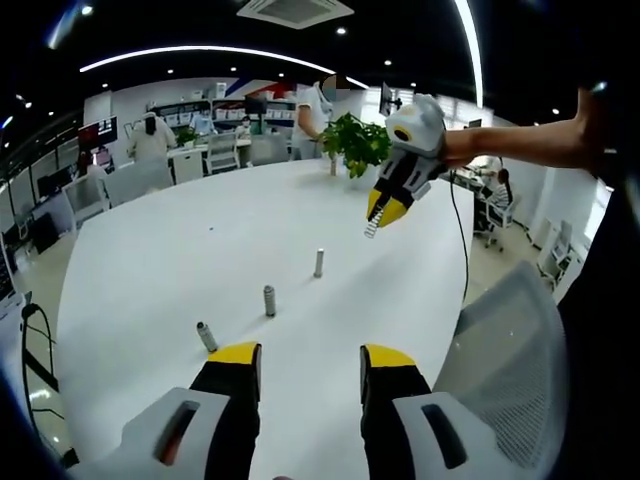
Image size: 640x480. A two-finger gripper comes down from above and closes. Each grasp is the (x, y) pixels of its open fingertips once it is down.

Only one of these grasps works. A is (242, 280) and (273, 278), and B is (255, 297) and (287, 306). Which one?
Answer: B

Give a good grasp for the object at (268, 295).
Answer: [[251, 307], [288, 298]]

